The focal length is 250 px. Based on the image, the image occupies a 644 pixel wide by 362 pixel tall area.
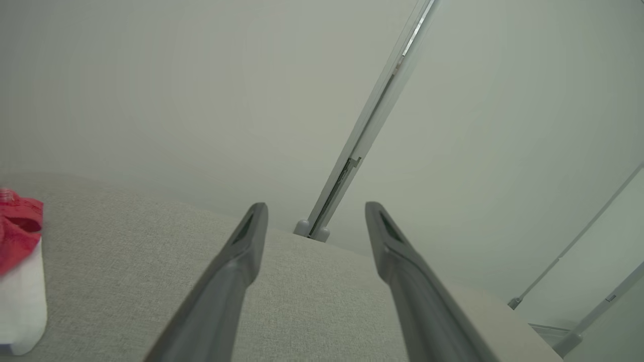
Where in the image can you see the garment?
(18, 235)

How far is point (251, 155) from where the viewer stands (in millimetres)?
708

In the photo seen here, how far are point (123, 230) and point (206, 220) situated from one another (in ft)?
0.373

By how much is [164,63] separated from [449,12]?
0.725 m

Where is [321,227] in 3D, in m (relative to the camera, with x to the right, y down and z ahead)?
(-0.003, 0.121, 0.846)

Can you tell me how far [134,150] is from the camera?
2.143ft

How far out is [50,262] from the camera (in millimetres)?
230

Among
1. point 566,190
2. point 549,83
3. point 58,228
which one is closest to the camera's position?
point 58,228

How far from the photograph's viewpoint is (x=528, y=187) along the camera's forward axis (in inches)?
34.87

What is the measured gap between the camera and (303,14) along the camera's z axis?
0.581 meters

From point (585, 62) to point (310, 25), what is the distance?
2.796 feet

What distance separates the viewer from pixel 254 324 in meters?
0.268

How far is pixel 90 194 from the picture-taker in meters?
0.344

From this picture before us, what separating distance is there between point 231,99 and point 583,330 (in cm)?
131.1

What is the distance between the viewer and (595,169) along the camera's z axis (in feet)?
2.923

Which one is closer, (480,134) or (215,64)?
(215,64)

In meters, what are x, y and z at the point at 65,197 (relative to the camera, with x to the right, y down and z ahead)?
(-0.348, 0.008, 0.319)

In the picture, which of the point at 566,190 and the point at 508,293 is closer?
the point at 566,190
